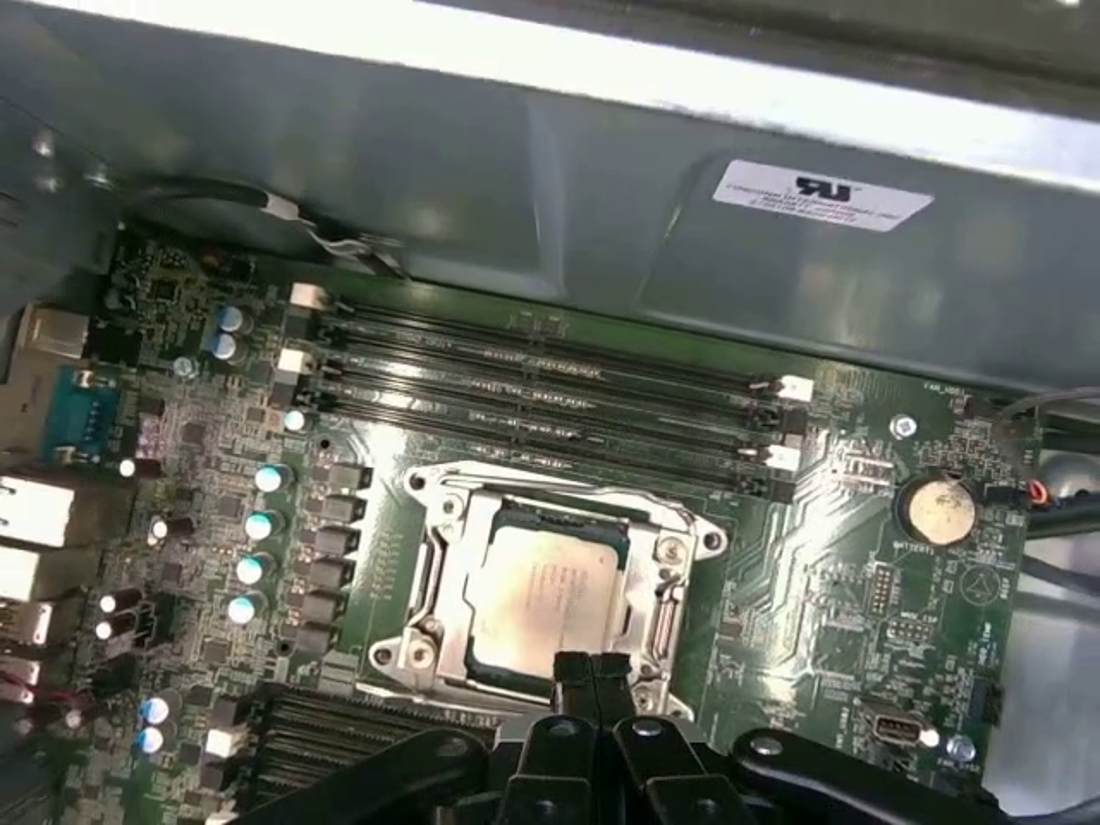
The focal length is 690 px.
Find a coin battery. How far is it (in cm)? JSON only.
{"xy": [937, 506], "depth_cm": 20.6}
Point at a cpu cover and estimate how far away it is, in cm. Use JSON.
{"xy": [669, 583], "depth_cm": 20.7}
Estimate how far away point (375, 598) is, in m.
0.215
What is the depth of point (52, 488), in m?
0.190
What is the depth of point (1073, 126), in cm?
6.7
